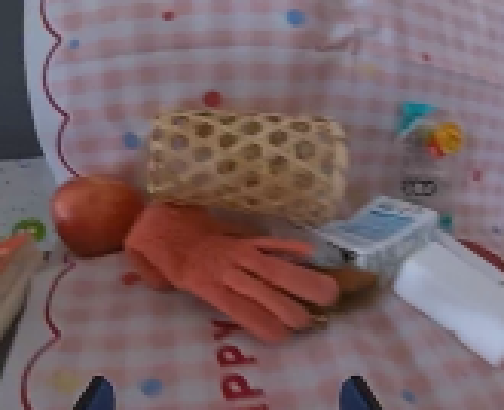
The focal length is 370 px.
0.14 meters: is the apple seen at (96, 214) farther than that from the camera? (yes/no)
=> yes
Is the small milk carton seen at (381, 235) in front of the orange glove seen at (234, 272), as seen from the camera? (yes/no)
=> no
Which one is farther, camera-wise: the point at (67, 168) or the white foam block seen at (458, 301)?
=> point at (67, 168)
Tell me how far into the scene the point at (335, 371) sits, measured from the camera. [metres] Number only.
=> 0.190
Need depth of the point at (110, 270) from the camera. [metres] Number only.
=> 0.274
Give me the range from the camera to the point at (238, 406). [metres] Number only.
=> 0.171
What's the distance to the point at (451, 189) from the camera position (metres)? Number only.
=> 0.402
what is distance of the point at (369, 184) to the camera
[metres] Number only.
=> 0.380
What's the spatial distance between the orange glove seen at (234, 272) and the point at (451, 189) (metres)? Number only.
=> 0.314
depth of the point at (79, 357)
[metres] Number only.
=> 0.194
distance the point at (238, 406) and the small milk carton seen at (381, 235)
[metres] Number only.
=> 0.169
